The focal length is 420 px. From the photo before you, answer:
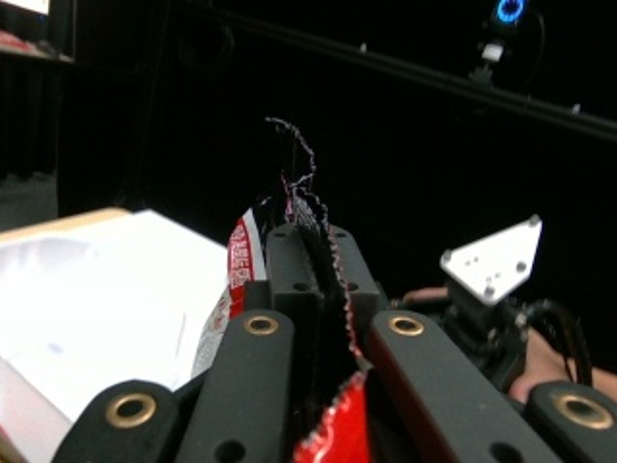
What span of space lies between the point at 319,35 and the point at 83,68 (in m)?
0.720

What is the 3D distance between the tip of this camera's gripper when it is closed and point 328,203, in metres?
1.260

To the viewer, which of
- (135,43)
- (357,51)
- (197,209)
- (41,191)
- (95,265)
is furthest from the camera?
(41,191)

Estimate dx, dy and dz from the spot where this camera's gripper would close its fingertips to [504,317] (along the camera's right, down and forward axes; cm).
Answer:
(14.3, 5.5, 20.5)

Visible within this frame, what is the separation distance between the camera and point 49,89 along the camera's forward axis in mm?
1955

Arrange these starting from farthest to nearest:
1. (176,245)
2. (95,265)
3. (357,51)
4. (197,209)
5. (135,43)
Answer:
(197,209), (135,43), (357,51), (176,245), (95,265)

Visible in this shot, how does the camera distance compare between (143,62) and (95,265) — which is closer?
(95,265)

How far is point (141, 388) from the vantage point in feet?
0.185

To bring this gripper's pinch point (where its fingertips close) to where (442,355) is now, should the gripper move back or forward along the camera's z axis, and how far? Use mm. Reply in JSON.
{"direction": "back", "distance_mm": 48}

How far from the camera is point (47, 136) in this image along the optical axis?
6.759ft

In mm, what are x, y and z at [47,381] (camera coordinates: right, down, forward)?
(-187, 107, 282)

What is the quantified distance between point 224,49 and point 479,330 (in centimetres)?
131.9

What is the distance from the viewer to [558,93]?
109.8 centimetres

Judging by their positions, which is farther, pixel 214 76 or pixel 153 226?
pixel 214 76

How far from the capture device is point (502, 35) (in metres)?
1.107

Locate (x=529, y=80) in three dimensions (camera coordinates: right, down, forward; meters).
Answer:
(0.555, -0.384, 1.111)

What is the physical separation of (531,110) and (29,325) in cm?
115.4

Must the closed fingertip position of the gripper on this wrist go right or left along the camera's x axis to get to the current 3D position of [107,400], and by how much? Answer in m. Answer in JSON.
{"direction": "left", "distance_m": 0.026}

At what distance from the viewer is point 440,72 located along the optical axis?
44.80 inches

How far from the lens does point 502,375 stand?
0.309m

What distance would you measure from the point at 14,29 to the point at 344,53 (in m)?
1.381

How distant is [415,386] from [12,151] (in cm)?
241.4

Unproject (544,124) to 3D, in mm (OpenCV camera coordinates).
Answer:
(581, -265, 1090)

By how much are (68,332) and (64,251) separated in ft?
0.228

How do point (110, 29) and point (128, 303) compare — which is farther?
point (110, 29)

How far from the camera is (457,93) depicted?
113.1 centimetres

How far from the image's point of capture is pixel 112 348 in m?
0.318
